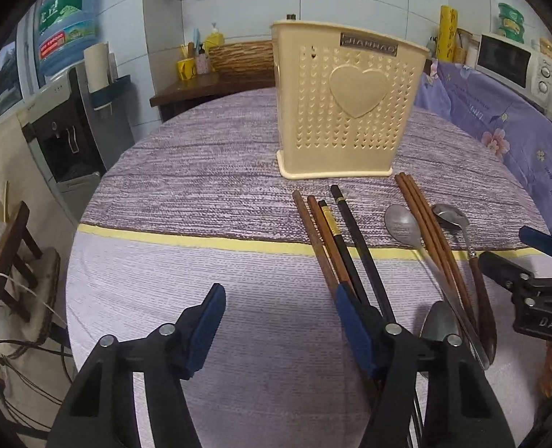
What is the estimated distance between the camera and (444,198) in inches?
8.10

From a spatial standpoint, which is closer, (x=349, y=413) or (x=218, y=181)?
(x=349, y=413)

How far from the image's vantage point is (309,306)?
0.442 ft

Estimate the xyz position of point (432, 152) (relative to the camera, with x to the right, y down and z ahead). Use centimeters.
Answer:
(25.1, -11.7, 28.0)

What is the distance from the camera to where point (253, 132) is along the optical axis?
30.6cm

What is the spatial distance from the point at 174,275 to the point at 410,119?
0.502 metres

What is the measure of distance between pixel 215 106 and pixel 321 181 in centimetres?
33.1

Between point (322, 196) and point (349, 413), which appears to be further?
point (322, 196)

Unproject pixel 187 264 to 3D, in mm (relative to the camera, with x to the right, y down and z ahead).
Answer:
(-67, 31, 157)

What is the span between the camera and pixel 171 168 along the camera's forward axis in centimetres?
24.8

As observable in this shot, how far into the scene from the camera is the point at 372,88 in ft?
0.498

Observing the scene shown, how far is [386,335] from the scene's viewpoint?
6.9cm

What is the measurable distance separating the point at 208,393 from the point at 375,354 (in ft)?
0.315

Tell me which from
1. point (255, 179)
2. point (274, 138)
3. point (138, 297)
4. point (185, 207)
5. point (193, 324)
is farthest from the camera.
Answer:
point (274, 138)

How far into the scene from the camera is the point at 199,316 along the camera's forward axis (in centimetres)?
8.6

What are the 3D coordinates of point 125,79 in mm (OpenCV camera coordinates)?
(-536, -515, 526)

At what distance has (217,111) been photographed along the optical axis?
1.257 ft

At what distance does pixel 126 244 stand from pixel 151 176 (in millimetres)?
102

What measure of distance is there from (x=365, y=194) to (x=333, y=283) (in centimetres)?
10.9

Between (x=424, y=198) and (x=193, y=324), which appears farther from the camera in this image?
(x=424, y=198)

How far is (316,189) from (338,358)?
15.2 cm

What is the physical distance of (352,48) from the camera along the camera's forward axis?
12.5cm

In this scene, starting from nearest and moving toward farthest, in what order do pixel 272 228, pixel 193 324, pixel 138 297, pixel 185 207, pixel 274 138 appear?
pixel 193 324, pixel 138 297, pixel 272 228, pixel 185 207, pixel 274 138
